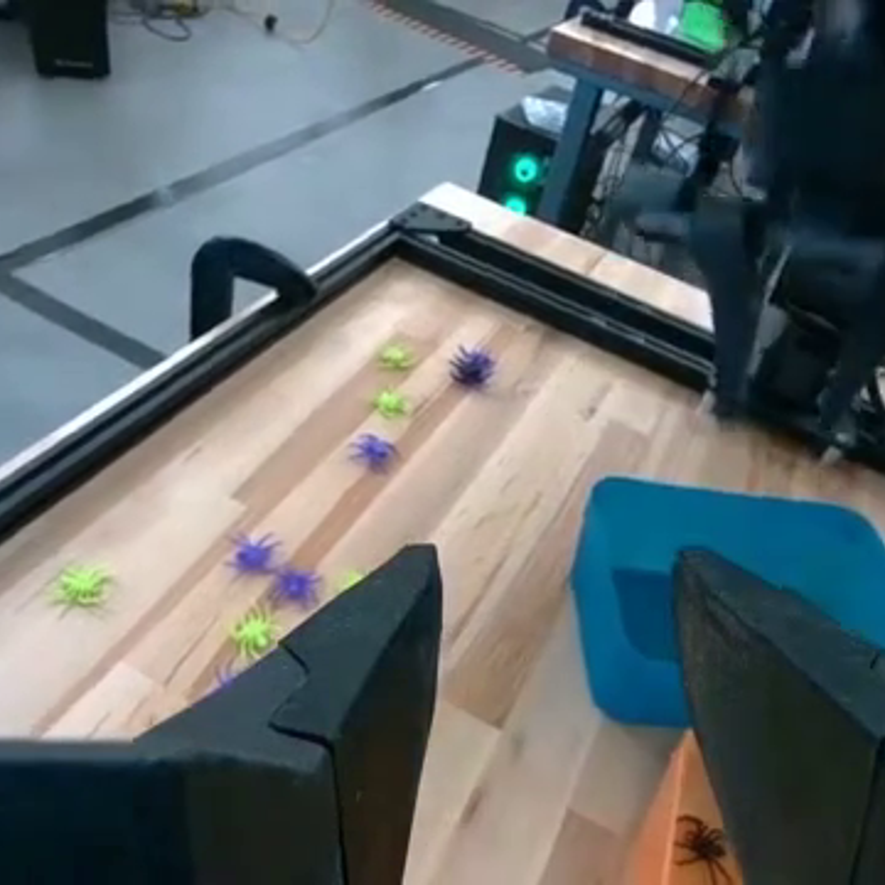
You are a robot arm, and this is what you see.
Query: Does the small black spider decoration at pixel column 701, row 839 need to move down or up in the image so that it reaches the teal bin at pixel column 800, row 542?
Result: up
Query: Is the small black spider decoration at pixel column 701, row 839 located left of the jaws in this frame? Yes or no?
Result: No
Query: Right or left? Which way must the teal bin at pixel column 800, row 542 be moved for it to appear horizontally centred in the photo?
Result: left
